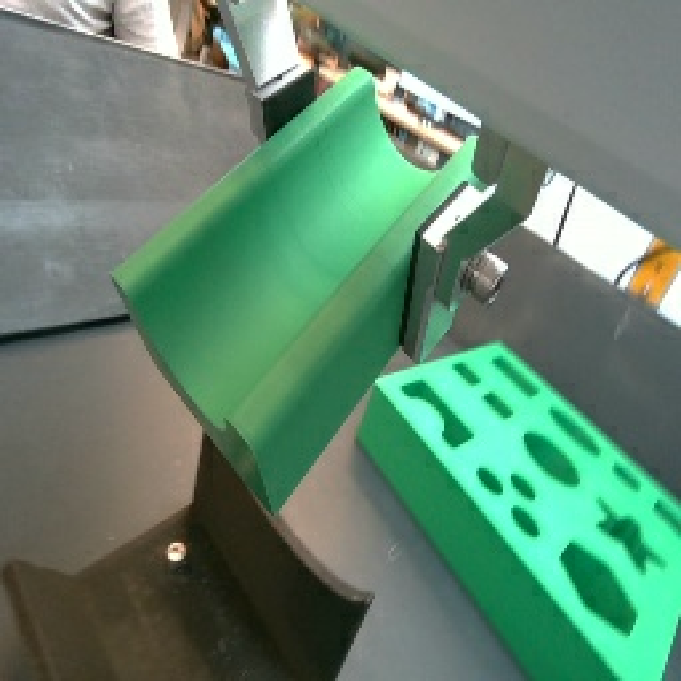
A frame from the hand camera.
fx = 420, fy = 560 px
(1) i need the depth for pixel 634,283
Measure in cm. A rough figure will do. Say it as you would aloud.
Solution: fifty-two centimetres
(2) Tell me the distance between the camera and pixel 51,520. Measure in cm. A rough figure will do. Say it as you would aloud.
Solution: twenty-four centimetres
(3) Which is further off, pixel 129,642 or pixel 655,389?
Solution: pixel 655,389
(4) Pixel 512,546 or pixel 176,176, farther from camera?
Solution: pixel 176,176
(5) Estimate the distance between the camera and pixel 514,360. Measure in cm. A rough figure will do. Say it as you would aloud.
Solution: forty-nine centimetres
